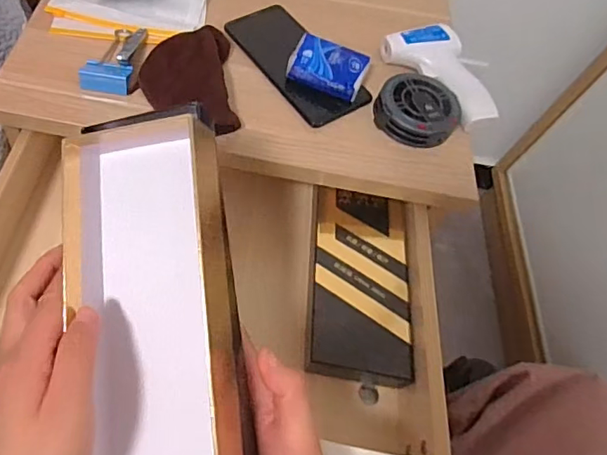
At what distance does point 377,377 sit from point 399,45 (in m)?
0.347

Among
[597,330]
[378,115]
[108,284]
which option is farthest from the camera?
[597,330]

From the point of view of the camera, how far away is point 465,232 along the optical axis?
47.96 inches

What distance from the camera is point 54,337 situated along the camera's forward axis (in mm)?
275

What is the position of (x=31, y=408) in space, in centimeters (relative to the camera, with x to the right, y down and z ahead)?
(-13.5, 8.9, 25.1)

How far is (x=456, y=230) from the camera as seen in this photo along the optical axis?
1213 millimetres

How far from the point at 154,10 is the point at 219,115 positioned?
0.184 meters

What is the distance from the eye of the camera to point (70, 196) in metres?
0.302

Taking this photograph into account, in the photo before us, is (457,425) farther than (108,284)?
Yes

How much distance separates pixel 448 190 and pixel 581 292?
1.564ft

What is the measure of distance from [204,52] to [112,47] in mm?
113

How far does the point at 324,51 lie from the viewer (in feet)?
1.786

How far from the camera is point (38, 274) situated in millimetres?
308

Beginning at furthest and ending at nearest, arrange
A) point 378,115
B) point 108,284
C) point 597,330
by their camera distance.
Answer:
point 597,330 → point 378,115 → point 108,284

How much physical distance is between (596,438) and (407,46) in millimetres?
397

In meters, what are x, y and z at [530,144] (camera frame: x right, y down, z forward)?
(0.396, -0.161, 1.027)

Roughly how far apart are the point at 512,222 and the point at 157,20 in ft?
2.615

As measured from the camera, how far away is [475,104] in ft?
1.837

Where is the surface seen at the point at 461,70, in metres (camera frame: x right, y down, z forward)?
(0.162, -0.171, 0.574)

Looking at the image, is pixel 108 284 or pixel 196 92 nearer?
pixel 108 284

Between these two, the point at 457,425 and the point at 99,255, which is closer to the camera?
the point at 99,255

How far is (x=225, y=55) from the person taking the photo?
0.551m

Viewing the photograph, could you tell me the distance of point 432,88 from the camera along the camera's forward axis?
557 millimetres
